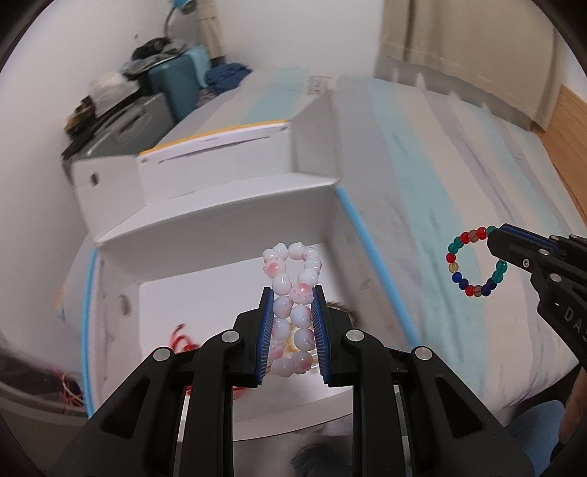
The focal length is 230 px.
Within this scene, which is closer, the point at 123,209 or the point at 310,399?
the point at 310,399

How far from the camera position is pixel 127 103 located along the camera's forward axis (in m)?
0.576

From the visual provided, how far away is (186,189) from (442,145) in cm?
76.9

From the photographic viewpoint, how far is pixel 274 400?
0.227 meters

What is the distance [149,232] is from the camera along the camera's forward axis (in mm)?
242

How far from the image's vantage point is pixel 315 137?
1.028 ft

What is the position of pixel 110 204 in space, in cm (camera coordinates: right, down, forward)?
(-29.0, -5.9, 27.1)

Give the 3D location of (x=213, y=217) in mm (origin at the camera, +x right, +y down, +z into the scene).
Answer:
(-94, -28, 257)

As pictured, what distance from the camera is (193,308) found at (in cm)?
29.8

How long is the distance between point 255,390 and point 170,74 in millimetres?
1049

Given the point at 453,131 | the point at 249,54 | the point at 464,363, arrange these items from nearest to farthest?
1. the point at 464,363
2. the point at 453,131
3. the point at 249,54

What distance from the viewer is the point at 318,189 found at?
26.4 centimetres

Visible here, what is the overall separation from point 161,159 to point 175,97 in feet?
1.881

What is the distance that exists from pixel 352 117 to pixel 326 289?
0.617m

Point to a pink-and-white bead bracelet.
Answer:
(294, 294)

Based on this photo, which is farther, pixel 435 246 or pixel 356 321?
pixel 435 246

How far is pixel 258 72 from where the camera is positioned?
0.912 meters

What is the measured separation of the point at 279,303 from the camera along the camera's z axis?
112mm
